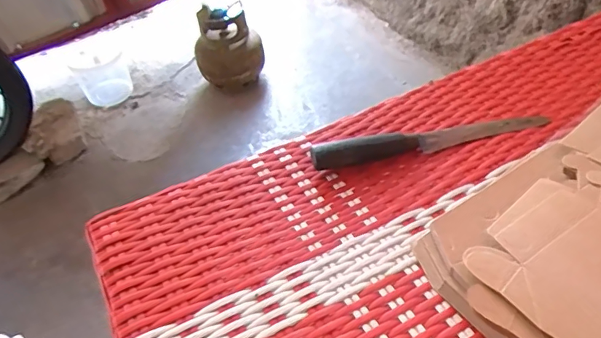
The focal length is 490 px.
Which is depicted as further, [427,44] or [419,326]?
[427,44]

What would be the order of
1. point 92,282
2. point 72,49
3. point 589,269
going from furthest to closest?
point 72,49, point 92,282, point 589,269

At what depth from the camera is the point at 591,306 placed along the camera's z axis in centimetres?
32.5

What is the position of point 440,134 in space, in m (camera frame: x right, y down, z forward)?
(0.145, -0.036, 0.496)

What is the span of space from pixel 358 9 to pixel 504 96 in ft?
6.07

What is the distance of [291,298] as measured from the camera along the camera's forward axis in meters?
0.39

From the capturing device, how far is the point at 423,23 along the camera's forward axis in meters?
1.89

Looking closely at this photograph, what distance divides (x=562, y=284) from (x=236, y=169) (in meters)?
0.30

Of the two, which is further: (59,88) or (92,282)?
(59,88)

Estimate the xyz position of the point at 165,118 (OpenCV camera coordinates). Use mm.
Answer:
(-474, -176, 1729)

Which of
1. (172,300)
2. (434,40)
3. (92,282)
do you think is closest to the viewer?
(172,300)

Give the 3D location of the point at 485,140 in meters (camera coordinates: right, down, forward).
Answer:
(0.189, -0.029, 0.491)

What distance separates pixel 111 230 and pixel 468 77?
16.55 inches

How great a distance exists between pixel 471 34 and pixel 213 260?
1.53 m

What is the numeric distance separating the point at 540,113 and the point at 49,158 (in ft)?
4.66

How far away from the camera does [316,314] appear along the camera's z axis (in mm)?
373

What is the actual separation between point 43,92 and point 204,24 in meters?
0.64

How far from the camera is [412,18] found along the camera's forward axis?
6.316 feet

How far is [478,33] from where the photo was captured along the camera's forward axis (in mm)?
1646

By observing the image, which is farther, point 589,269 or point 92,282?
point 92,282

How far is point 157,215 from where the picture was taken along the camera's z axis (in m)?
0.45

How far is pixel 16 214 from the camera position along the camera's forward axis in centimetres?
149.4

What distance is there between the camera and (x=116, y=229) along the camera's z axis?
44.4cm
